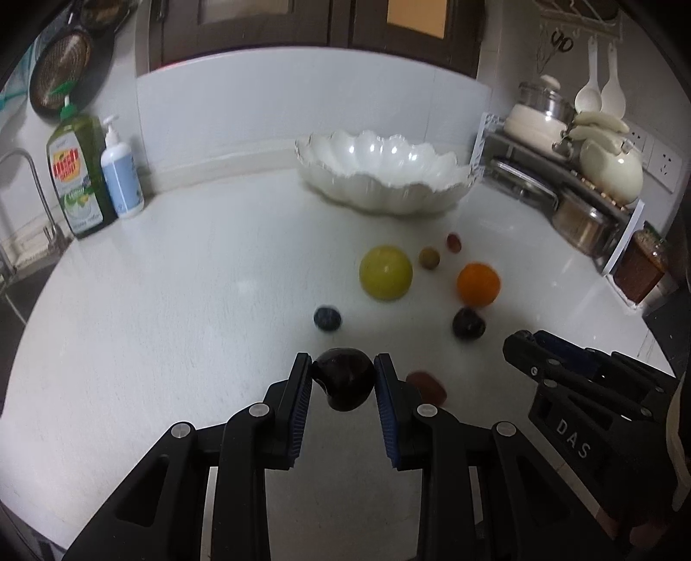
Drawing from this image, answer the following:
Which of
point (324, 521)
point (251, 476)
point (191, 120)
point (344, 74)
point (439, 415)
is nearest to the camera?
point (251, 476)

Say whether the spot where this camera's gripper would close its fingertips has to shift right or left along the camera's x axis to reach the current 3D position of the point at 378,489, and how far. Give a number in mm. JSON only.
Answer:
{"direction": "right", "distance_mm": 22}

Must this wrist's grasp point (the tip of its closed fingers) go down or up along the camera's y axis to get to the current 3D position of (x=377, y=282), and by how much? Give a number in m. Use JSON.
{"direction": "up", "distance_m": 0.044}

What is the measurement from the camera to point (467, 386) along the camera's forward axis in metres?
0.183

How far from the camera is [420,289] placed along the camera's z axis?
0.256 m

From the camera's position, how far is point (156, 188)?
398 mm

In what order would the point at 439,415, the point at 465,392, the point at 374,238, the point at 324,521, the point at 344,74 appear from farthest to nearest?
the point at 344,74 → the point at 374,238 → the point at 465,392 → the point at 324,521 → the point at 439,415

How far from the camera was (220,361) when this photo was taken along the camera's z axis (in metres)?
0.185

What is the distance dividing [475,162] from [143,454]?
0.741 meters

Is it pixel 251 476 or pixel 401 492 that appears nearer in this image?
pixel 251 476

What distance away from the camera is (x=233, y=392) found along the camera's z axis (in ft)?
0.556

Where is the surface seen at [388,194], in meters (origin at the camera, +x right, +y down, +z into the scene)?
(0.053, -0.116, 0.294)

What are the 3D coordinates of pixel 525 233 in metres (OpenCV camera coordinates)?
(0.320, -0.105, 0.375)

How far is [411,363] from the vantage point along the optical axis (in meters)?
0.197

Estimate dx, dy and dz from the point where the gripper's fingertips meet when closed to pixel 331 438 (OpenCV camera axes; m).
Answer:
(-0.007, 0.059, 0.023)

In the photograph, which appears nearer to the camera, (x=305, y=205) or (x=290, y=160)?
(x=305, y=205)

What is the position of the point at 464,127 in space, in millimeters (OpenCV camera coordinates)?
(304, -413, 514)

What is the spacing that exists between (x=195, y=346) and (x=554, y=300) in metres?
0.399

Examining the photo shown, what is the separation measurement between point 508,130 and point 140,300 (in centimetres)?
71.2

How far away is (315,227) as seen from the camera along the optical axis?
1.057 ft

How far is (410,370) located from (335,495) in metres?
0.107

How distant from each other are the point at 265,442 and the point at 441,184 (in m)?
0.450

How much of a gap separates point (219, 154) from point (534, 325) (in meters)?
0.562

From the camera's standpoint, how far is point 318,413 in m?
0.166

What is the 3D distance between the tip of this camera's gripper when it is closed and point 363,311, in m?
0.104

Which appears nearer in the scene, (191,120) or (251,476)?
(251,476)

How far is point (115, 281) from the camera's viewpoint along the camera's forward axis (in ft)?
0.773
